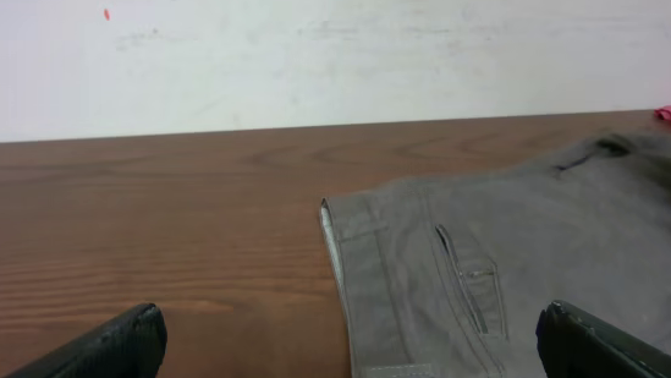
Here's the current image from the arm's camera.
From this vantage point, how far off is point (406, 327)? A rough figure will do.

approx. 29 cm

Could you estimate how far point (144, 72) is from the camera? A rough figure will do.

approx. 55 cm

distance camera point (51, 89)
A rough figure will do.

approx. 55 cm

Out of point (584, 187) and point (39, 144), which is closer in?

point (584, 187)

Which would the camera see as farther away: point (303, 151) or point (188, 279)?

point (303, 151)

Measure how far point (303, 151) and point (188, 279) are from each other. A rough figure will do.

approx. 25 cm

